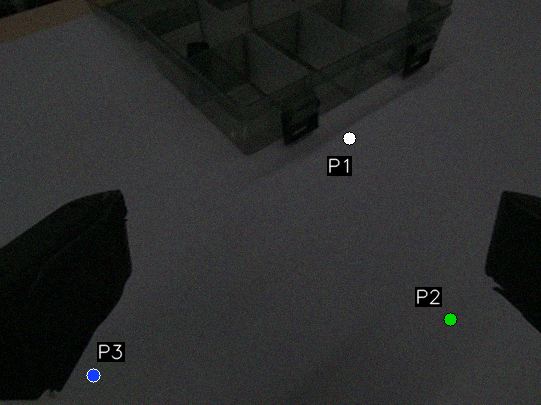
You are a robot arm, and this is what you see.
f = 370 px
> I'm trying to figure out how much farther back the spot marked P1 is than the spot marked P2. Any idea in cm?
Around 7.2 cm, I think.
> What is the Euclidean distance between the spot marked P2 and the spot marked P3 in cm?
Just about 16.4 cm.
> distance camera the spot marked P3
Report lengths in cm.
The camera is 16.1 cm from the spot marked P3.
